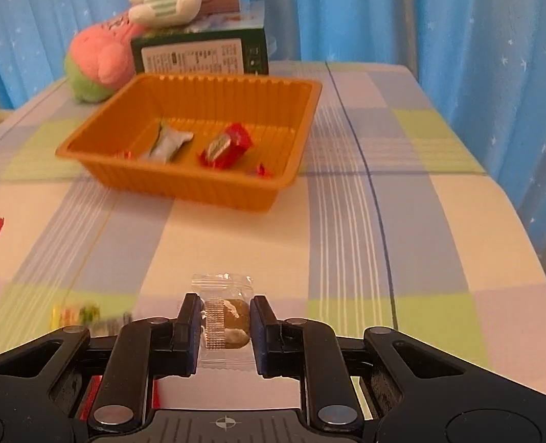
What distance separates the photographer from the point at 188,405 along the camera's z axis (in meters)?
0.244

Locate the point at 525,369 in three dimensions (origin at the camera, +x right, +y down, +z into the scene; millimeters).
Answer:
(209, 119, 244)

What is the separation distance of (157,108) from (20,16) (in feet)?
3.132

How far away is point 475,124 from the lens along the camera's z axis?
0.799 m

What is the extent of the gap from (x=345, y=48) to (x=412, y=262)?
648 mm

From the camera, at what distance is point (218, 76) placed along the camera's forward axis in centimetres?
48.9

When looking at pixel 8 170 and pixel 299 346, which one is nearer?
pixel 299 346

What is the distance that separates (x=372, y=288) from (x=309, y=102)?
225 millimetres

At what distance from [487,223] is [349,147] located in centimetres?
19.8

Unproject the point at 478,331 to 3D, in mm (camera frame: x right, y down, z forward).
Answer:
(174, 91, 277)

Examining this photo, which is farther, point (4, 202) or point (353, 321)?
point (4, 202)

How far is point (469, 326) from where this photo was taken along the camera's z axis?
28.2 cm

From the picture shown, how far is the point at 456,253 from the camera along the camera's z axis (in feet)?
1.124

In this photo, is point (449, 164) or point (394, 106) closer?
point (449, 164)

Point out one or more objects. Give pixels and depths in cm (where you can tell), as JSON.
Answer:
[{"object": "green box", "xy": [201, 56], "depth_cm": 51.8}, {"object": "clear-wrapped brown candy", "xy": [228, 322]}, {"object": "tablecloth", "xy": [404, 217], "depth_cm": 38.3}, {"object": "pale green-and-white wrapper", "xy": [170, 143], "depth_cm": 45.2}, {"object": "orange tray", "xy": [288, 135]}, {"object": "pink plush", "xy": [98, 62], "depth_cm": 56.1}]

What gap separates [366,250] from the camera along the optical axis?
1.154 feet

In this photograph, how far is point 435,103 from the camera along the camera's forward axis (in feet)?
2.717

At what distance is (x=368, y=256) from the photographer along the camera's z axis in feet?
1.139
